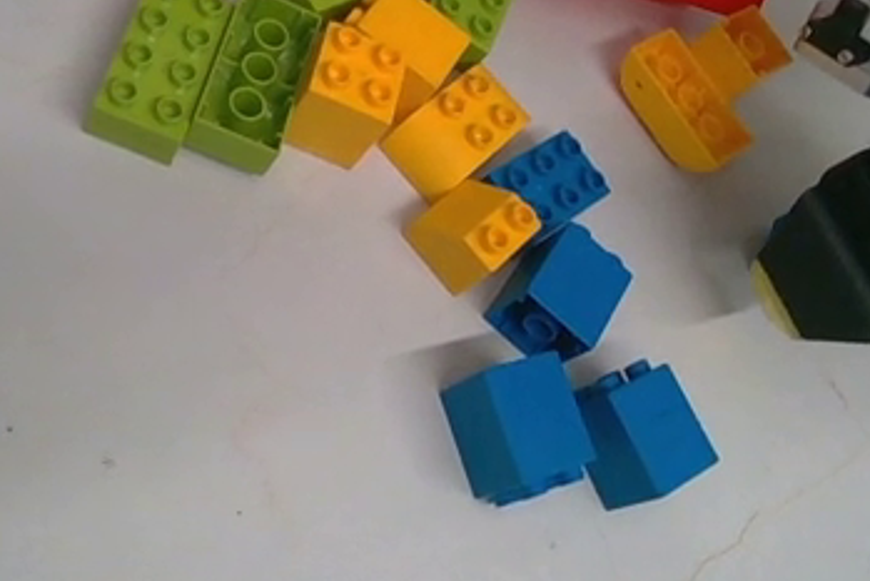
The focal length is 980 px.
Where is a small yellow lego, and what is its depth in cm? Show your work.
Pixel: (479, 223)
Opposite edges: (431, 265), (515, 195)
Apparent size = sqrt((515 - 431)^2 + (265 - 195)^2) = 109 px
Physical size: about 4.0 cm
Depth = focal length * physical size / apparent size = 980 * 4.0 / 109 = 36.0 cm
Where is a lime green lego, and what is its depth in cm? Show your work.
Pixel: (140, 110)
Opposite edges: (118, 48), (202, 86)
Apparent size = sqrt((202 - 118)^2 + (86 - 48)^2) = 92 px
Physical size: about 3.0 cm
Depth = focal length * physical size / apparent size = 980 * 3.0 / 92 = 32.0 cm
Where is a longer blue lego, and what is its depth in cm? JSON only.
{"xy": [562, 295], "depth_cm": 34.6}
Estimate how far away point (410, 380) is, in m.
0.342
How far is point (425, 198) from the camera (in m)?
0.376
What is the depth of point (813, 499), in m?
0.392
